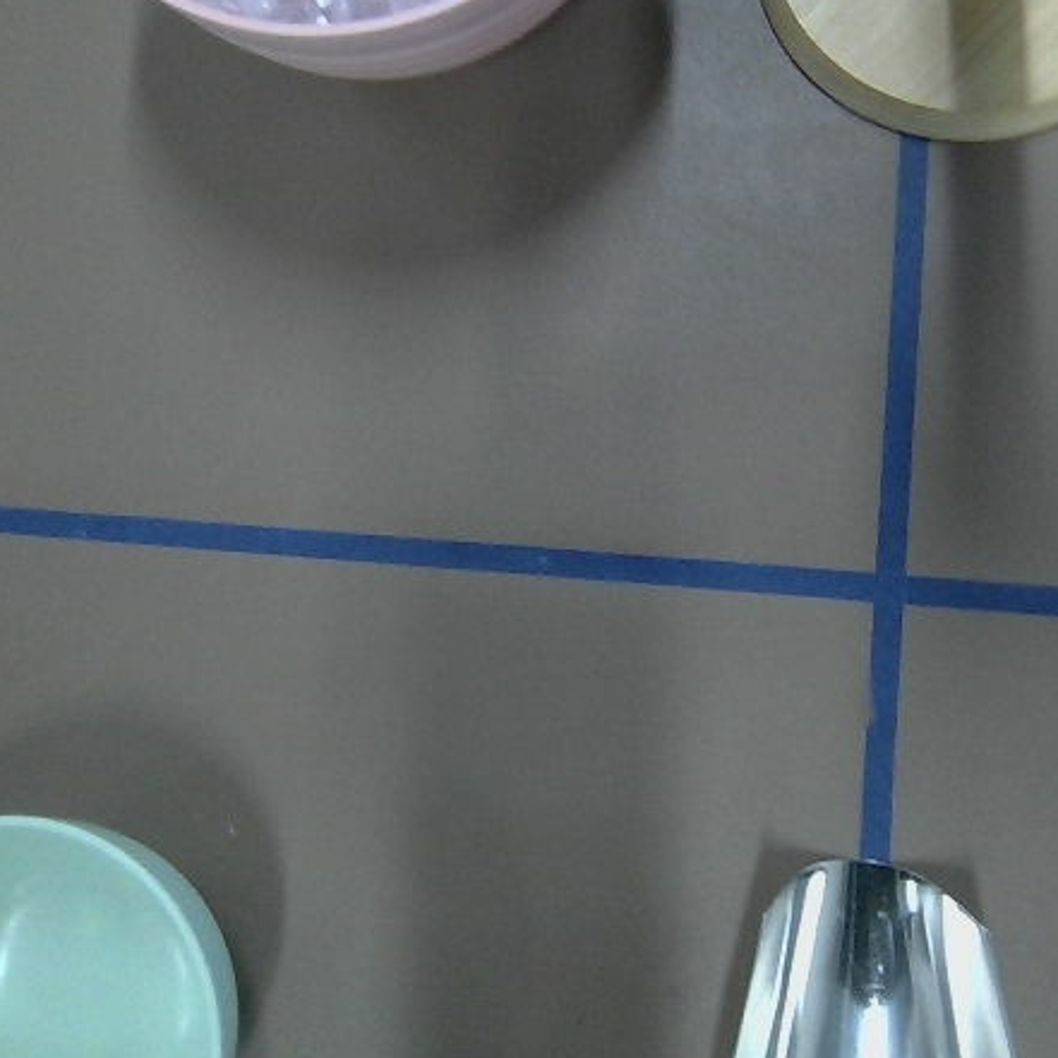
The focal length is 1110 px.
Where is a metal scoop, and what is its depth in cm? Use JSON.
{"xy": [874, 987], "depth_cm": 34.6}
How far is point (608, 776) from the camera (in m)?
0.38
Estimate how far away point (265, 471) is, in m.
0.41
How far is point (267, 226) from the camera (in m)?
0.41
